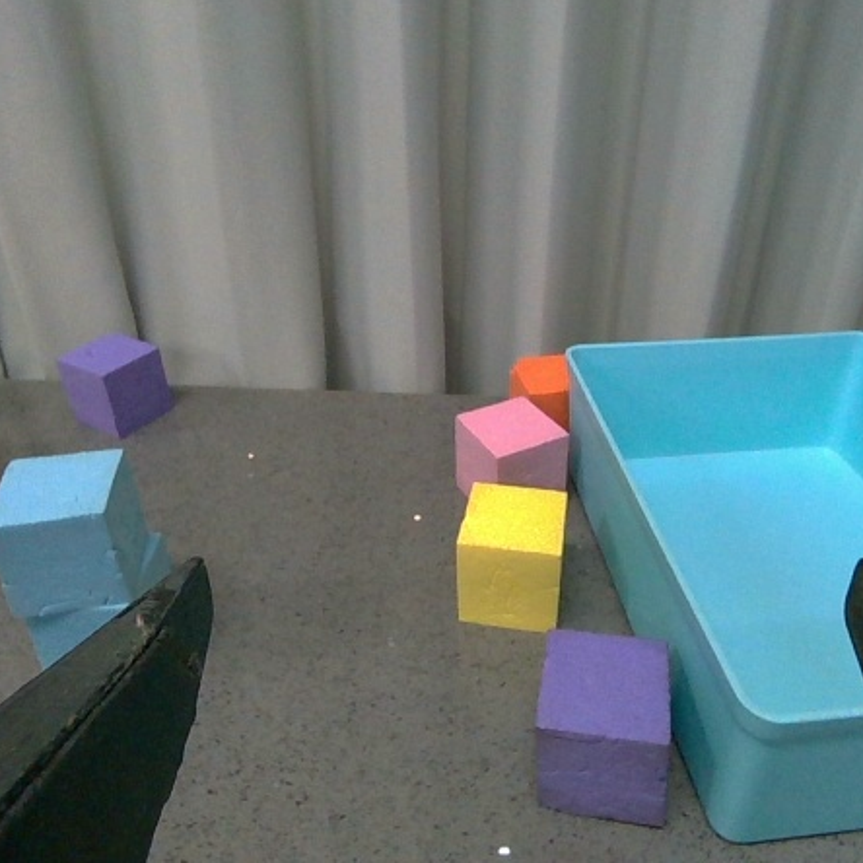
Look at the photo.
The resting blue block at (67, 537), left or right of the fingertips, and how much? Answer: 19.3 cm left.
Depth of the resting blue block at (67, 537) from the viewer? Answer: Roughly 37.2 cm.
